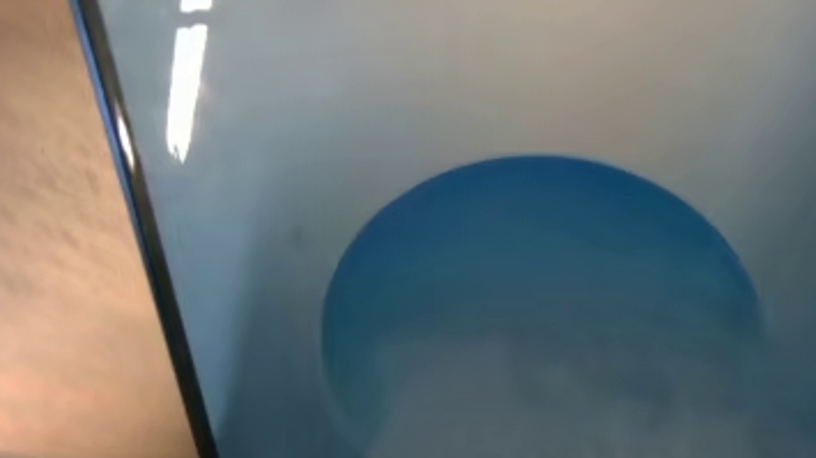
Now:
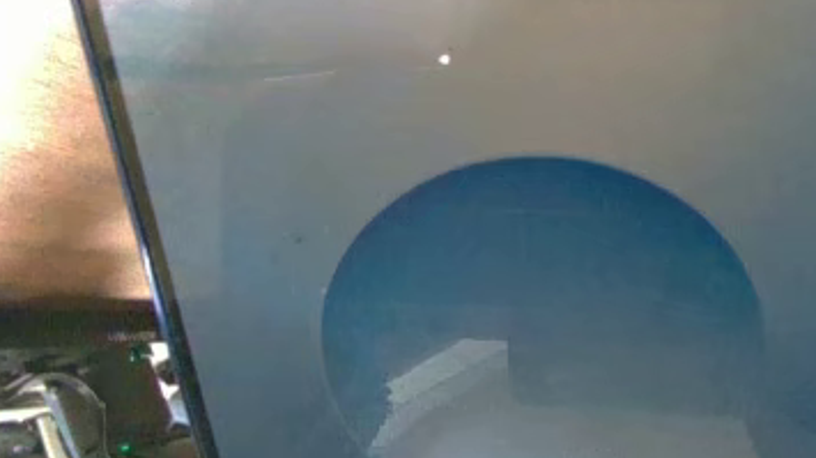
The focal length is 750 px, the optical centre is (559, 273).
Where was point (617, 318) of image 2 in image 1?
moved
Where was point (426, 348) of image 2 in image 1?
moved
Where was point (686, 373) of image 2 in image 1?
moved
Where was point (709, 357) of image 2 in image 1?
moved
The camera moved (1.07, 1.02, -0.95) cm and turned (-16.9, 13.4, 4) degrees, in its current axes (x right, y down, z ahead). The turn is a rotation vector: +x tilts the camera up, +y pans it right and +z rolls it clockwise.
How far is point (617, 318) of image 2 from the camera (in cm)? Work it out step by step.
Match in image 1: it moved, so can't triangulate
Depth ≈ 7.5 cm
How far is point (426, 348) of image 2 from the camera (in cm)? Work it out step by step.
Match in image 1: it moved, so can't triangulate
Depth ≈ 7.6 cm
